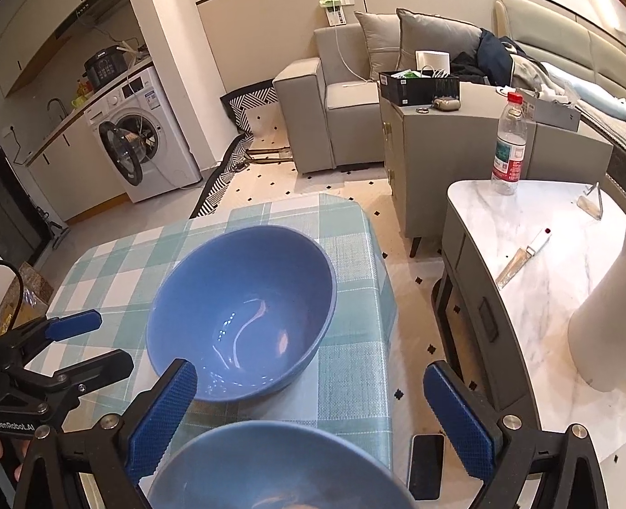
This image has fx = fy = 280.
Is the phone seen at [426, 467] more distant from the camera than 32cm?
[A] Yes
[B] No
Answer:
[A]
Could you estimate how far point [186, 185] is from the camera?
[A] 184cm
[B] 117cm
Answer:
[A]
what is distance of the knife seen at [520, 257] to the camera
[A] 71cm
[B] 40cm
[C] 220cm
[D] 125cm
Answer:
[B]
